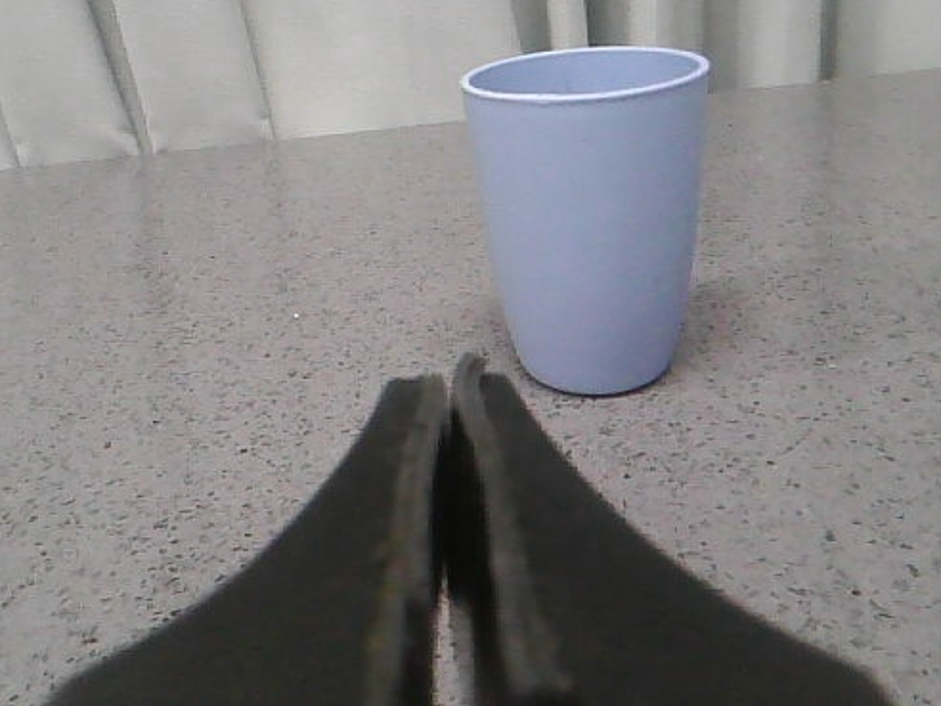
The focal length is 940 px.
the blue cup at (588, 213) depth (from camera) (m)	0.278
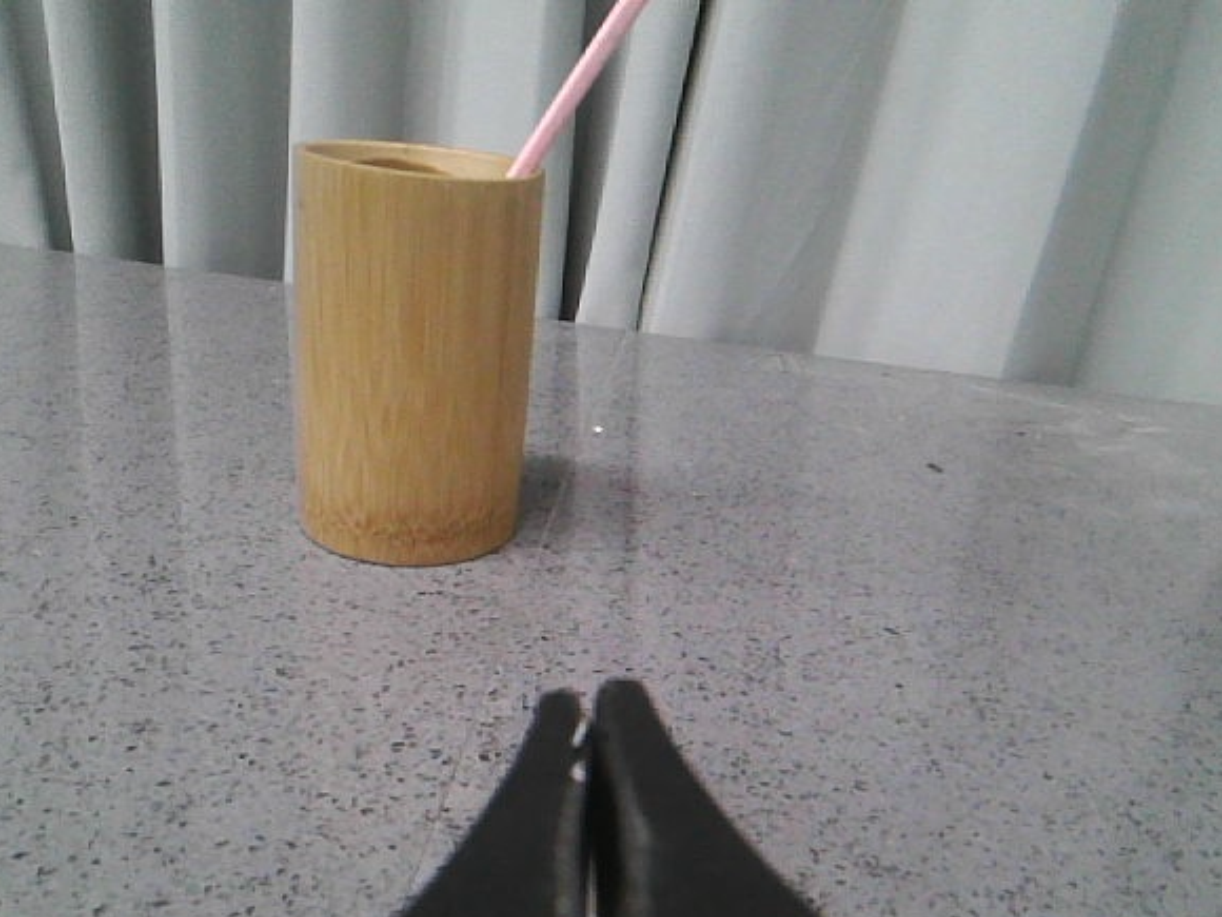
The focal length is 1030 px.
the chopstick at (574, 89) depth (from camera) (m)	0.333
